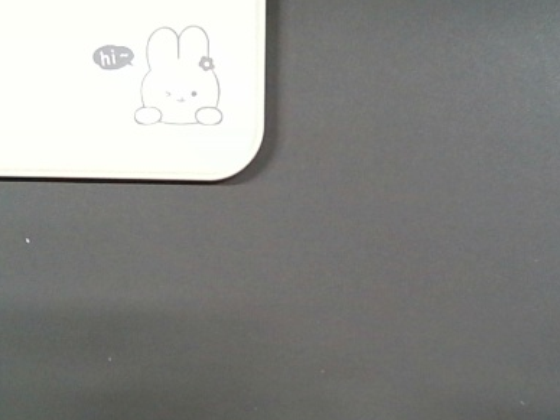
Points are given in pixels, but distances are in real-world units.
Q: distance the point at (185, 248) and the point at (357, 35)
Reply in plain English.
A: It comes to 17.8 cm.
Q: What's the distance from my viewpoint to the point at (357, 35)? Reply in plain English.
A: Its depth is about 35.8 cm.
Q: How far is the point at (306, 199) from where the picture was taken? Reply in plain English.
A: About 36.7 cm.
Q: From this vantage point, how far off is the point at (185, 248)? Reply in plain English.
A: 38.0 cm from the camera.
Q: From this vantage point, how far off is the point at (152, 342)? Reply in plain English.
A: Approximately 38.6 cm.
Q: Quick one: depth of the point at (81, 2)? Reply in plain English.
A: I'd estimate 38.2 cm.
